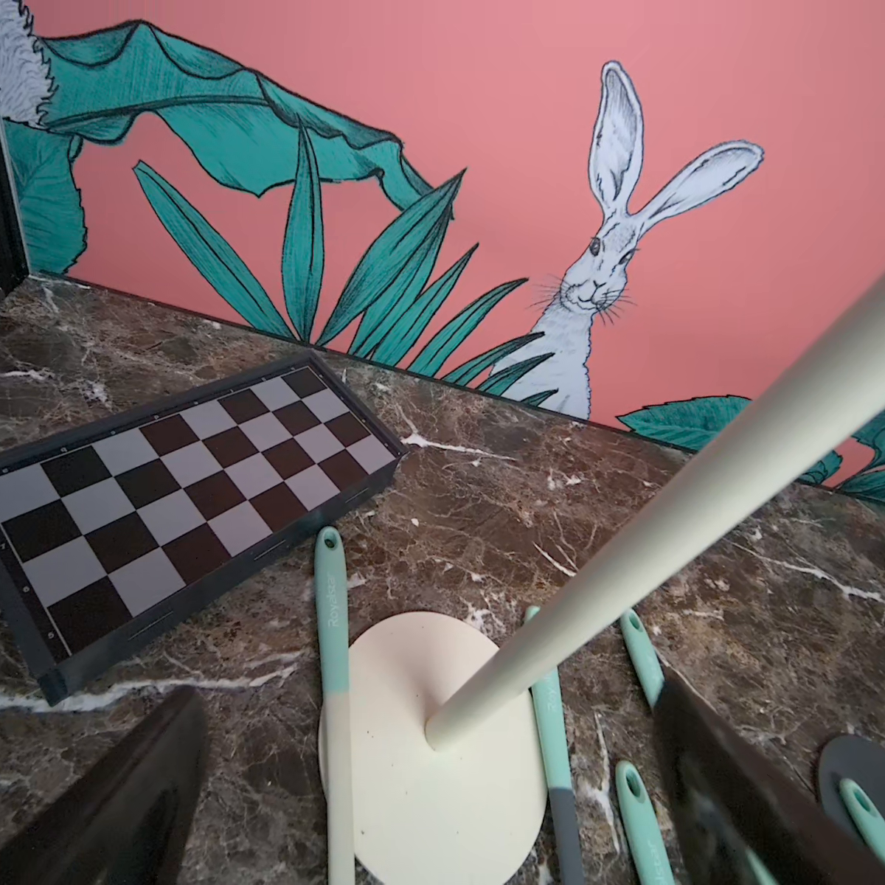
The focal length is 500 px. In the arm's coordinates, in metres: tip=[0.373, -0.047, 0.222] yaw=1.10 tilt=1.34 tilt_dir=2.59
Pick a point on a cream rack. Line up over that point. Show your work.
Cream rack: pixel (420, 765)
Going straight down, the gripper lands: below the picture
Gap right in the picture ≈ 0.066 m
Gap up in the picture ≈ 0.054 m
Picture right, in the arm's axes = (cos(yaw), sin(yaw)) = (cos(1.10), sin(1.10)) = (0.454, 0.891)
Picture up, in the arm's axes = (-sin(yaw), cos(yaw)) = (-0.891, 0.454)
Move = gap right × picture right + gap up × picture up = 0.066 × (0.454, 0.891) + 0.054 × (-0.891, 0.454) = (-0.018, 0.083) m
Target = tip + move = (0.373, -0.047) + (-0.018, 0.083) = (0.355, 0.036) m
Distance to move = √((-0.018)² + 0.083²) = 0.085 m
Lined up already (within 0.02 m)? 0.085 ≥ 0.02, so no
